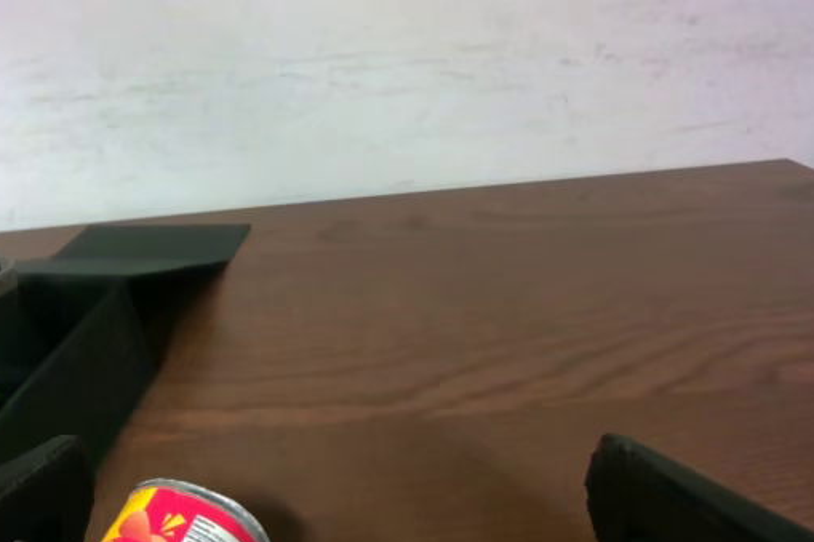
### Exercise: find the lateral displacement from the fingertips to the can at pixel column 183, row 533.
left 5.5 centimetres

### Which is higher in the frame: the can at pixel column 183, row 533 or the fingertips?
the fingertips

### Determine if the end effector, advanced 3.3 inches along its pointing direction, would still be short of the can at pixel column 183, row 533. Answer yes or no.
no

